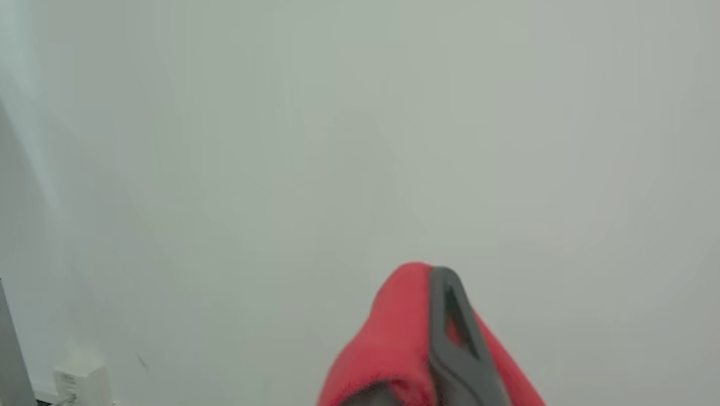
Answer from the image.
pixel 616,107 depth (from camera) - 506 millimetres.
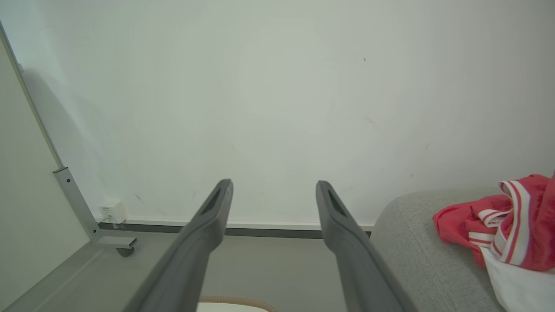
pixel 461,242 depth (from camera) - 259 millimetres.
